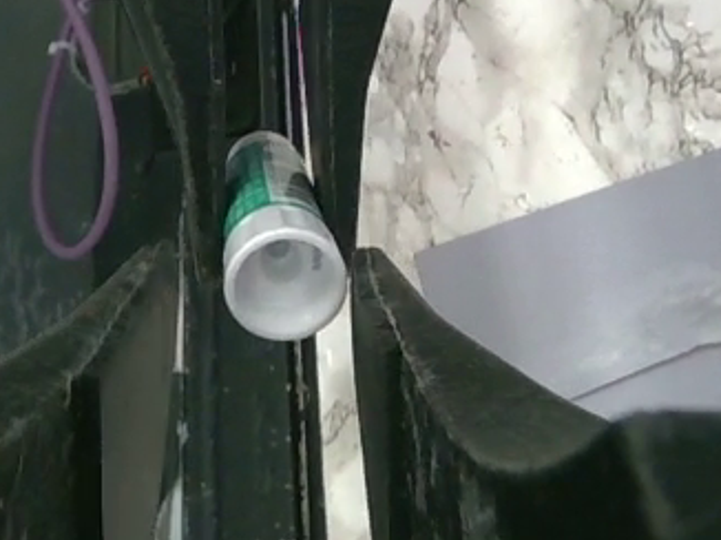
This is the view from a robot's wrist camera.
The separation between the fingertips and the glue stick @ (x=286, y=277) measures 0.4 in.
